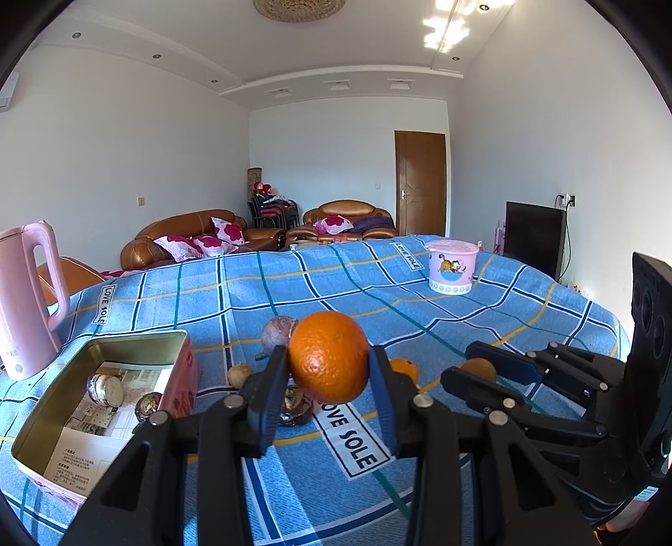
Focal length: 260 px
1. Less than 6 cm between the lens and the bright orange at x=329, y=357?
No
2. Say the depth of the spot at pixel x=487, y=165.
Approx. 247.5 cm
3. What distance separates the open metal tin at x=139, y=349 from the camera?
Approx. 22.7 cm
4. Is the blue checked tablecloth at x=294, y=294 or is the spot at pixel x=323, y=102 the farther one from the camera?
The spot at pixel x=323, y=102
5. Camera distance of the spot at pixel x=473, y=169?
Approx. 288.2 cm
